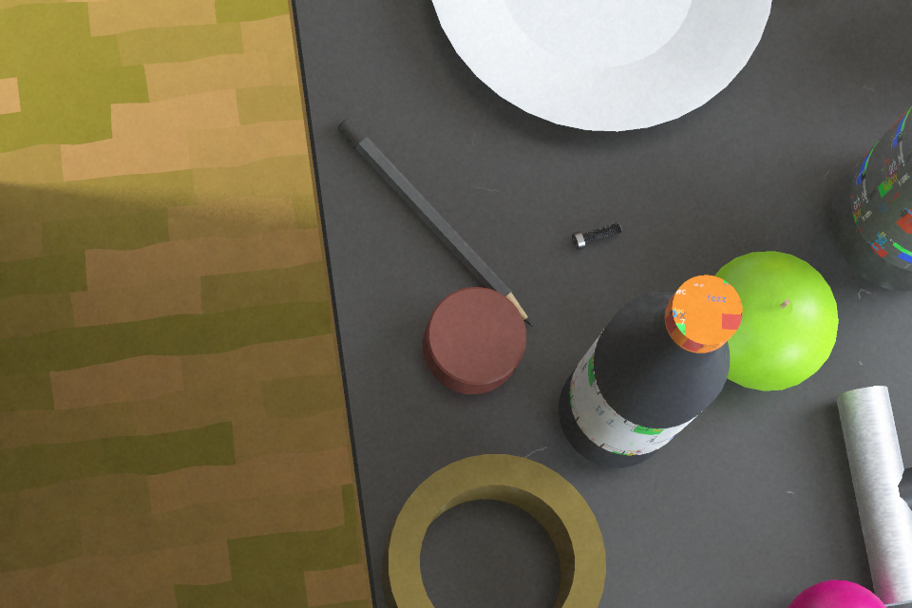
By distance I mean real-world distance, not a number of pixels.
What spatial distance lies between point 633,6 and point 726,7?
5.0 cm

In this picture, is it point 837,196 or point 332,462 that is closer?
point 837,196

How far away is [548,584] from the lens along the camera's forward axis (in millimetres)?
1151

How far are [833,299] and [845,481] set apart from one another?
0.10 meters

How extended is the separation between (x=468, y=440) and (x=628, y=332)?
171mm

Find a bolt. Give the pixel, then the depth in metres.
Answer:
(595, 235), 1.189 metres

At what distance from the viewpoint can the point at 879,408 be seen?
1162 mm

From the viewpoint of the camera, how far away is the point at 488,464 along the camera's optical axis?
3.654 feet

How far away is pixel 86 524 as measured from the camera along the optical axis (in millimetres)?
1914

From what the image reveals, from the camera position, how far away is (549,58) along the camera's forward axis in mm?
1211

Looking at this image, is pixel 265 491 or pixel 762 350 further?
pixel 265 491

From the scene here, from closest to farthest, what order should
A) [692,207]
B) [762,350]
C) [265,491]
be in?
[762,350], [692,207], [265,491]

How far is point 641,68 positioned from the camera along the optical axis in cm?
121.3

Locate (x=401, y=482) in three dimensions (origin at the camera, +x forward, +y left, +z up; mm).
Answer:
(1156, 28, -91)

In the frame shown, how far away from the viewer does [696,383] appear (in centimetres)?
101.2

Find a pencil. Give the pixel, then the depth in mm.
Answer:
(426, 212), 1181 mm

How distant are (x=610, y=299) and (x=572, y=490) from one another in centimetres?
12.2

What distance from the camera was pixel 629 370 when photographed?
3.343 ft

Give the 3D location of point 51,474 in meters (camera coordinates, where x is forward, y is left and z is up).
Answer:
(1.921, 0.342, -0.144)
